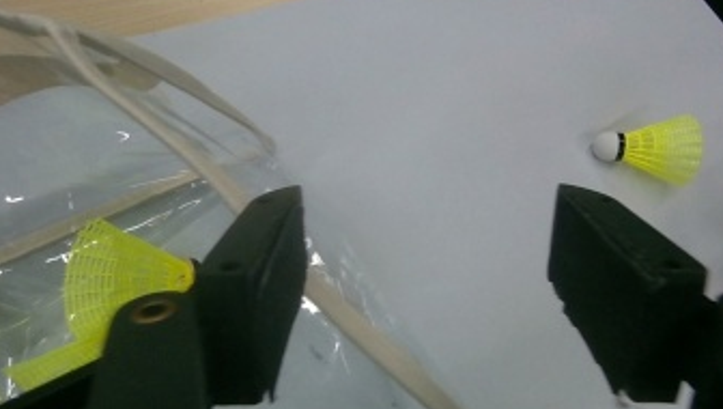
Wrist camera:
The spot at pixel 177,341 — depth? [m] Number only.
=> 0.063
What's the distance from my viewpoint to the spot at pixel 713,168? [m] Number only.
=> 0.446
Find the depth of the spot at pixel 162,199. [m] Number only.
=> 0.338
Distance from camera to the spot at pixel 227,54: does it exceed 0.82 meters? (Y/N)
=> N.
